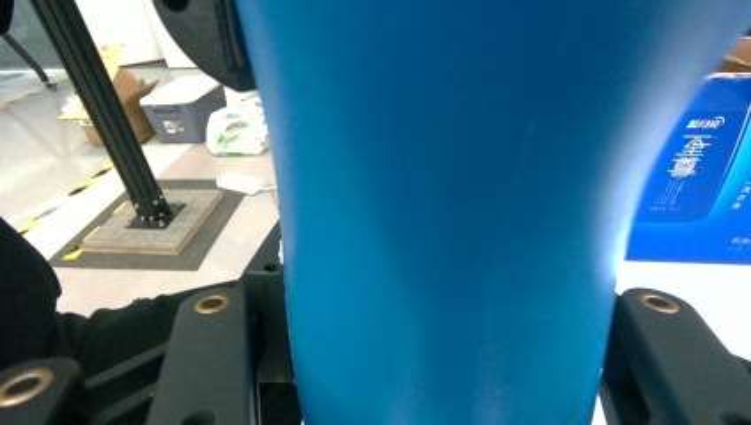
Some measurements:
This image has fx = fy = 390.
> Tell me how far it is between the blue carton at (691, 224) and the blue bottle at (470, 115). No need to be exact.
About 0.37 metres, straight-line.
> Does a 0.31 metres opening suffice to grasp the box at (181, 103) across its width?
Nope
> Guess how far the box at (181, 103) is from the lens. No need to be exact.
About 2.06 metres from the camera.
